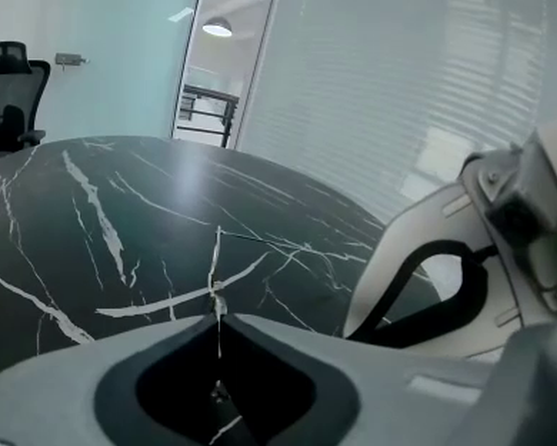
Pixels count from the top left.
- viewer distance to the surface at x=59, y=242: 0.132 m
- the surface at x=310, y=82 range from camera: 0.684 m
- depth reading for the surface at x=130, y=260: 0.159 m
- the surface at x=397, y=195 camera range: 0.574 m
- lens-to-surface at x=317, y=115 distance: 0.692 m
